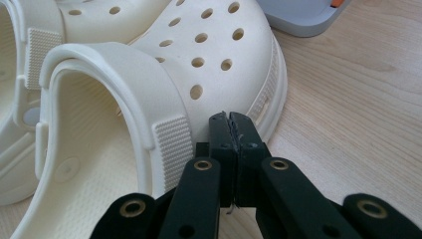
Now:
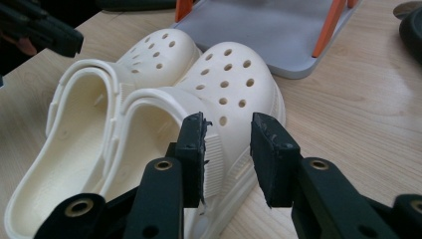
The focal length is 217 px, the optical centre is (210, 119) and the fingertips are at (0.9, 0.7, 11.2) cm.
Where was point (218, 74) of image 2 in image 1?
[193, 23]
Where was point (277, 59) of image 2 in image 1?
[282, 8]
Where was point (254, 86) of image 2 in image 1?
[243, 39]
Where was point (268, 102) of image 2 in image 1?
[264, 61]
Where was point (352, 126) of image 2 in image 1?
[371, 106]
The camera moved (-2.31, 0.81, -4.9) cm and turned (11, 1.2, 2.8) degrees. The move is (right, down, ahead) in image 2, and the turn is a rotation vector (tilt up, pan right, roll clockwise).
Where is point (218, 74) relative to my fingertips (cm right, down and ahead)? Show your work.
In image 1: (193, 23)
Lens distortion: small
Corrected for the turn = (193, 23) rotated by (-11, -1.2, -2.8) degrees = (186, 70)
Shift in x = 186 − 218 = -32 px
Pixels from centre = 186 − 210 = -24 px
Depth = (focal length × move right − pixels from centre × move ahead) / shift = (217 × (-2.31) − (-24) × (-4.9)) / (-32) = (-501.27 − 117.6) / (-32) = -618.87 / (-32) = 19.3 cm
Right of the camera = (x − centre x) × depth / focal length = (218 − 210) × 19.3 / 217 = 0.7 cm
Down from the camera = (y − centre y) × depth / focal length = (74 − 119) × 19.3 / 217 = -4.0 cm
Offset = (right, down, depth) − fingertips = (0.7, -4.0, 19.3) − (0.9, 0.7, 11.2) = (-0.2, -4.7, 8.1) cm
Between the fingers? no
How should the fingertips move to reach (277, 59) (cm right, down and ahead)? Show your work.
In image 1: (282, 8)
Lens distortion: small
Corrected for the turn = (282, 8) rotated by (-11, -1.2, -2.8) degrees = (268, 54)
Shift in x = 268 − 277 = -9 px, too small to triangulate
Estimated depth ≈ 26.3 cm
Right of the camera = (x − centre x) × depth / focal length = (277 − 210) × 26.3 / 217 = 8.1 cm
Down from the camera = (y − centre y) × depth / focal length = (59 − 119) × 26.3 / 217 = -7.3 cm
Offset = (right, down, depth) − fingertips = (8.1, -7.3, 26.3) − (0.9, 0.7, 11.2) = (7.2, -8.0, 15.1) cm
Between the fingers? no
